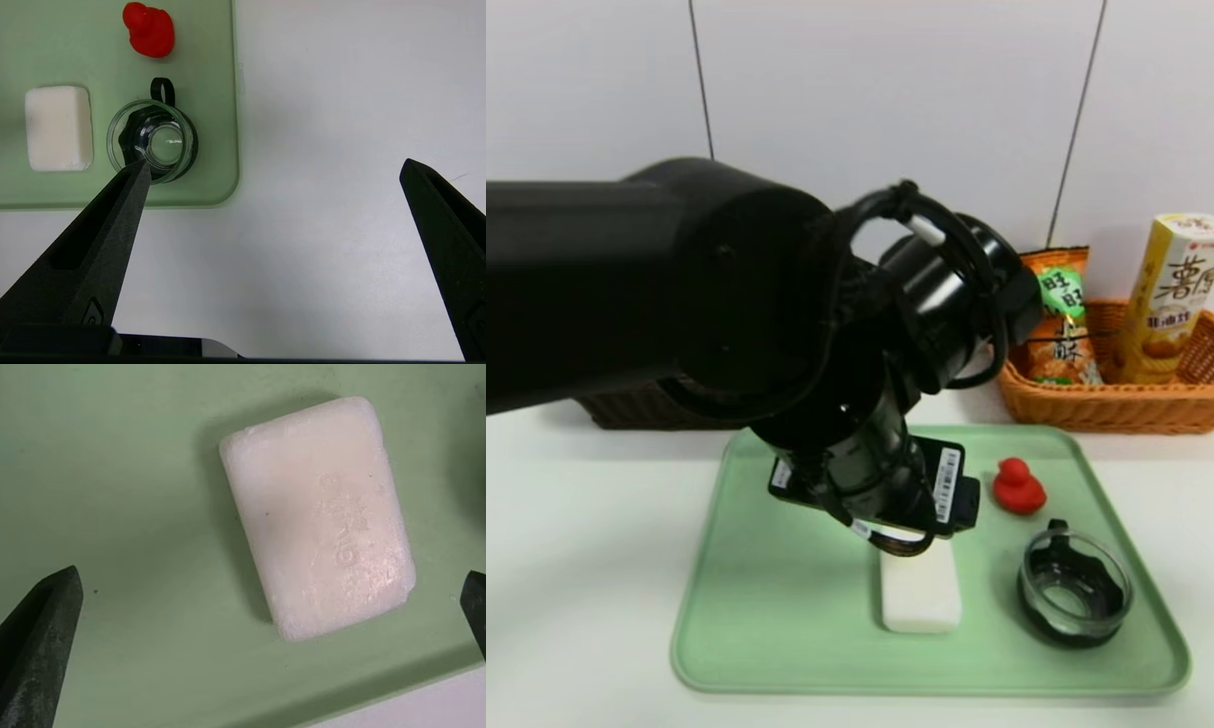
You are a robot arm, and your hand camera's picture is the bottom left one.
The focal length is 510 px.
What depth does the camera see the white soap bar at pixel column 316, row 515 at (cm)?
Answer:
19.4
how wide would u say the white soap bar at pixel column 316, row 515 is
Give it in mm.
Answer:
59
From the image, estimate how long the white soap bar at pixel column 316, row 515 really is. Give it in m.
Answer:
0.084
